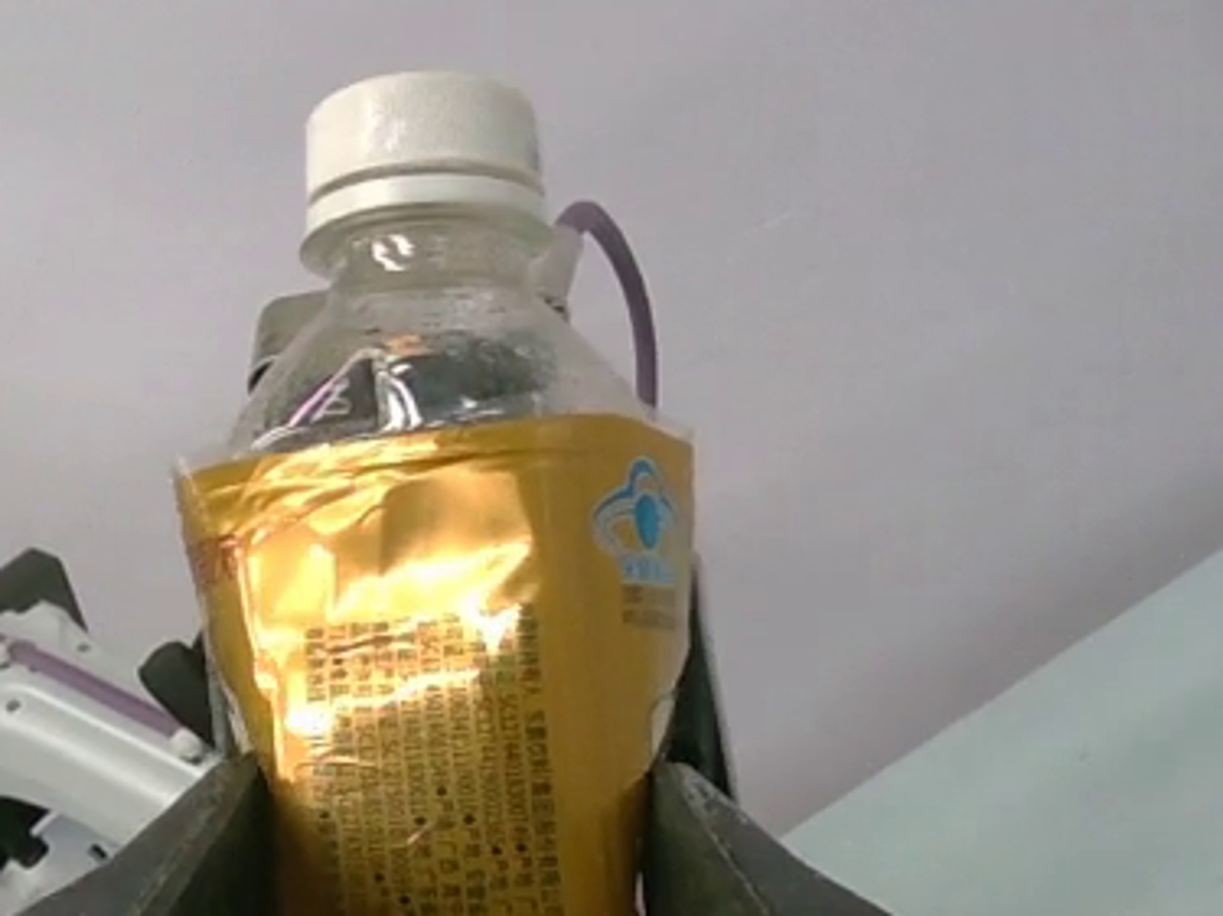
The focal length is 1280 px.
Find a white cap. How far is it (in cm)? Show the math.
Location: (422, 138)
Opposite edges: (308, 175), (537, 139)
Size in pixels = √((537 − 308)² + (175 − 139)²) = 232 px
Physical size ≈ 3.0 cm
Distance = focal length × physical size / size in pixels = 1280 × 3.0 / 232 = 16.6 cm
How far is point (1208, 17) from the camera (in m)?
0.770
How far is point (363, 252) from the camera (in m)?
0.159
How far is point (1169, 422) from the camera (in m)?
0.841
